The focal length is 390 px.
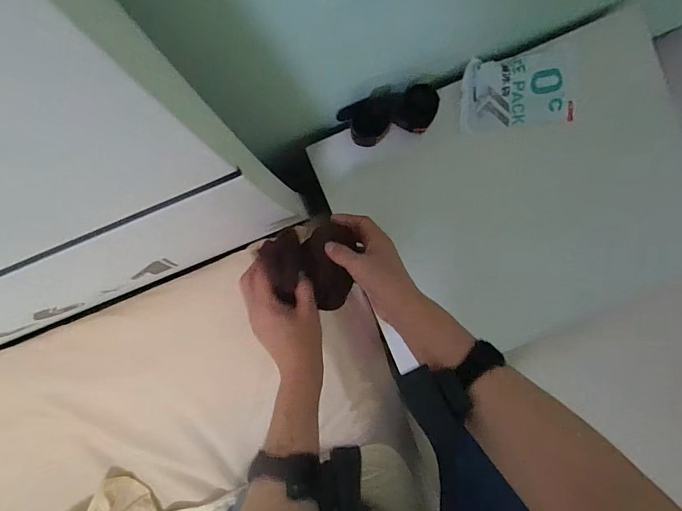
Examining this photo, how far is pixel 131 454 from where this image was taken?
1.994 feet

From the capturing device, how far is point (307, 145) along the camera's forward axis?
555mm

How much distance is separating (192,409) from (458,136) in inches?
23.27

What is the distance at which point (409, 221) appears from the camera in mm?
621

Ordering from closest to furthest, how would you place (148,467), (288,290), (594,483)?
1. (594,483)
2. (288,290)
3. (148,467)

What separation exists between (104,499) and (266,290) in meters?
0.46

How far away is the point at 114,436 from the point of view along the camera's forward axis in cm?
60.7

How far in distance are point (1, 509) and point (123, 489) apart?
37.1 cm

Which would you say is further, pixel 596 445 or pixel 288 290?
pixel 288 290

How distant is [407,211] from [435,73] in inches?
7.91

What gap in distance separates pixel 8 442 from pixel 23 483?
88mm

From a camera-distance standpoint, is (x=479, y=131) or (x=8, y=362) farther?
(x=8, y=362)

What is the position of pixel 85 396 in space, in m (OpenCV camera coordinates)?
(-0.396, 0.219, 0.603)

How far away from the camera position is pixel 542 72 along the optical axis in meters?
0.52

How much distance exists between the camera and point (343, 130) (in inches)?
21.70

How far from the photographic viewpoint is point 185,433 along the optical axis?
618mm

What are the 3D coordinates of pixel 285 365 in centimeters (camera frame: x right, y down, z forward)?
(-5.6, 11.2, 39.4)

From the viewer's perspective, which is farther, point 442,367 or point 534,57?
point 534,57

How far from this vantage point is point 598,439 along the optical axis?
0.922 ft

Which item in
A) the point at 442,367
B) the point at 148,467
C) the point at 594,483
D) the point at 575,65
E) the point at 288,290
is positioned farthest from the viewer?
the point at 148,467

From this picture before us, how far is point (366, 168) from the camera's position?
0.57m

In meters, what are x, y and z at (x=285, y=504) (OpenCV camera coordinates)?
(-0.045, 0.204, 0.315)

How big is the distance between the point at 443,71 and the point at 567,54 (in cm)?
17.3
